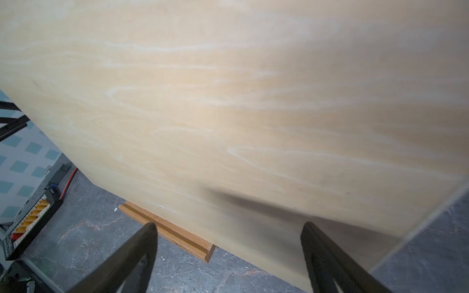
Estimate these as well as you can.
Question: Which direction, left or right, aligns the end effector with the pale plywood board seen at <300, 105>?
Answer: right

